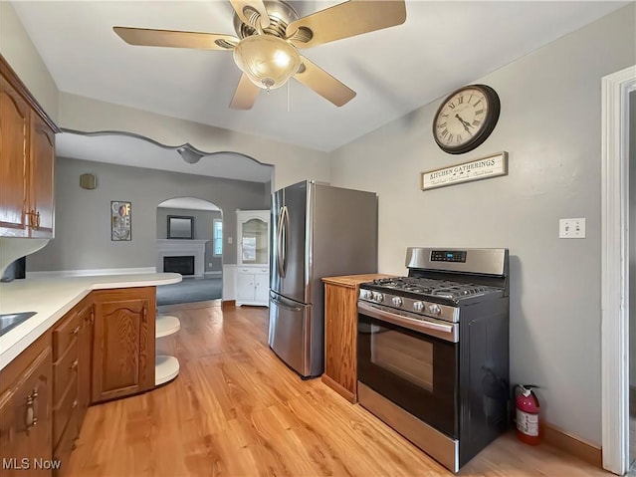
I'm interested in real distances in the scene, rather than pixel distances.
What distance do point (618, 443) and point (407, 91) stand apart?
249 cm

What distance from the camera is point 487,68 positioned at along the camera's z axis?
1.98m

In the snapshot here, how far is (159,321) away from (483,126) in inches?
121

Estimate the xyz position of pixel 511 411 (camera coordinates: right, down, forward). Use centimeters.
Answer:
(124, 111, 185)

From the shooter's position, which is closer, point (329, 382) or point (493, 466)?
point (493, 466)

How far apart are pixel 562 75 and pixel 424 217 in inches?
48.3

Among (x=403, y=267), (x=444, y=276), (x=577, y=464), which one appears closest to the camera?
(x=577, y=464)

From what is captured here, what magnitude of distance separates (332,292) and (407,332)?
0.78 meters

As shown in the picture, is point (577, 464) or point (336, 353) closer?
point (577, 464)

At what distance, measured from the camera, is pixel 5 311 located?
1.30m

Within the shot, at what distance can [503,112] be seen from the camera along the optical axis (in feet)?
6.43

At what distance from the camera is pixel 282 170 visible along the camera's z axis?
3.43 meters

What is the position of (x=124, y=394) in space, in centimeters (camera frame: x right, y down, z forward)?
(-144, 116, 215)

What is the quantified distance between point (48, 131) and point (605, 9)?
136 inches

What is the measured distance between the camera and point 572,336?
1.64 m

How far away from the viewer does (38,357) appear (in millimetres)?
1103

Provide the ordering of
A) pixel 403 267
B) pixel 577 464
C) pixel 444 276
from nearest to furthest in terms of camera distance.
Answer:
1. pixel 577 464
2. pixel 444 276
3. pixel 403 267

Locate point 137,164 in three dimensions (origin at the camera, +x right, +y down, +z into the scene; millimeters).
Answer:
(-3089, -1260, 4952)

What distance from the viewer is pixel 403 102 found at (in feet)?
8.11

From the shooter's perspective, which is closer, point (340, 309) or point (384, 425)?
point (384, 425)

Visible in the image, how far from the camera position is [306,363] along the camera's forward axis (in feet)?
8.13

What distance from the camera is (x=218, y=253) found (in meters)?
10.1

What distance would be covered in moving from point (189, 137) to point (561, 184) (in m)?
3.00
